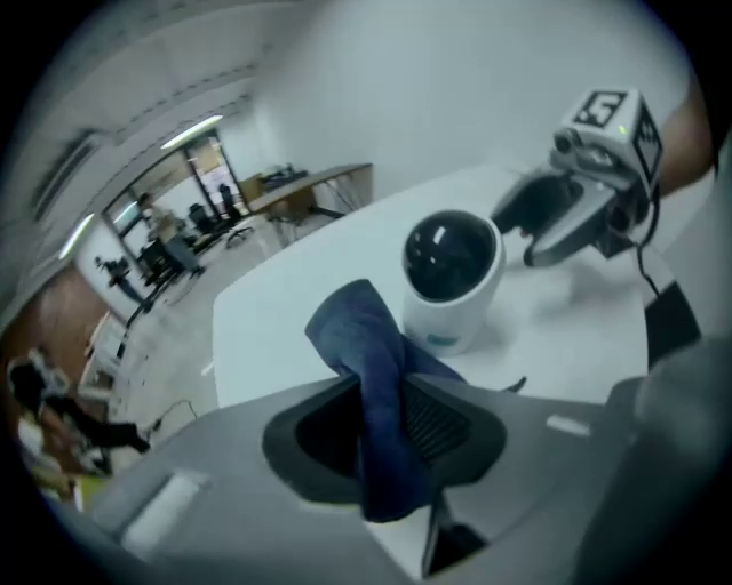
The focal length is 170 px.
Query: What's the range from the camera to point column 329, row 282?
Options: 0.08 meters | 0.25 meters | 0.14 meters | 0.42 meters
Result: 0.25 meters
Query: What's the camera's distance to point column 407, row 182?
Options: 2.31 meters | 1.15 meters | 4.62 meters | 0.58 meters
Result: 1.15 meters
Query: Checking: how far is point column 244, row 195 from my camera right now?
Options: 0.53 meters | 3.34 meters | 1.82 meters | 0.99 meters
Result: 3.34 meters
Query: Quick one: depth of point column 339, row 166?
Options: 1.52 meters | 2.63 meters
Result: 1.52 meters
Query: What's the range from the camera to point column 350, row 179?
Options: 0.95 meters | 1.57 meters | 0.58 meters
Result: 1.57 meters
